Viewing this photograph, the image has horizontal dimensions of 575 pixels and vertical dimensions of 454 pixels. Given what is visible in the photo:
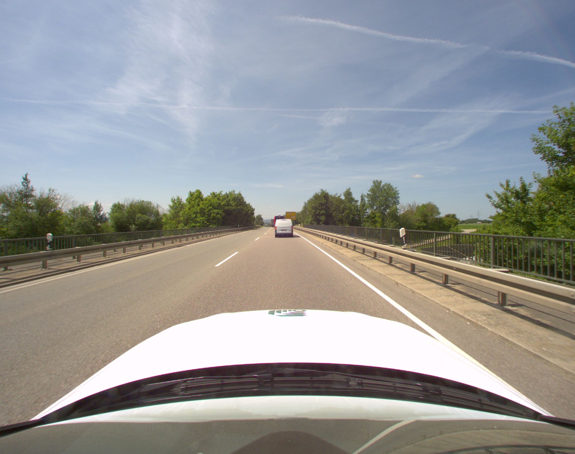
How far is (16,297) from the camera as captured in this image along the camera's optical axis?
5.12 metres

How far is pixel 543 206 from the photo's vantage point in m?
9.07

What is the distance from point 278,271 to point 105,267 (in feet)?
22.7

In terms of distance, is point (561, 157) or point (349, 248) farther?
point (349, 248)

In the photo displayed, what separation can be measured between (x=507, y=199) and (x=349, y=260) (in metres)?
6.31

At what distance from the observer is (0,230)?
106 ft

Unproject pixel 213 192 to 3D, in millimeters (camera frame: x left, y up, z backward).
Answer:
(14859, 6905, -46275)

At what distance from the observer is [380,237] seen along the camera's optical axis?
14073 mm

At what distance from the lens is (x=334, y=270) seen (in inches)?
285

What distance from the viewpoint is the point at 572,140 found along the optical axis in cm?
651

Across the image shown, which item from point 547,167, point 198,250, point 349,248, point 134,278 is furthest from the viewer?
point 198,250

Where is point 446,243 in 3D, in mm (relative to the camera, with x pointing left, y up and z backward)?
(-5611, -576, -8331)

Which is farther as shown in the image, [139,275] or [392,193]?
[392,193]

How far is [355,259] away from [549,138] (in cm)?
673

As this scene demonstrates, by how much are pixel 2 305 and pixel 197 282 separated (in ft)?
12.3

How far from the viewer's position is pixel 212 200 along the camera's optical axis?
4246 centimetres

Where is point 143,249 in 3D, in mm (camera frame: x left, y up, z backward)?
(8667, -1339, -13855)

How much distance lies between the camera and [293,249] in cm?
1290

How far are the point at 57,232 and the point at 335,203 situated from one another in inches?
2004

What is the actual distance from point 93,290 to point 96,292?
34 centimetres

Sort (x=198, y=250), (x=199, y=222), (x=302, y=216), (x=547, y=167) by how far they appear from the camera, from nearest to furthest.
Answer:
(x=547, y=167), (x=198, y=250), (x=199, y=222), (x=302, y=216)

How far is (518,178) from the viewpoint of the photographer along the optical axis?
8.63 m

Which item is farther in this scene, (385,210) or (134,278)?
(385,210)
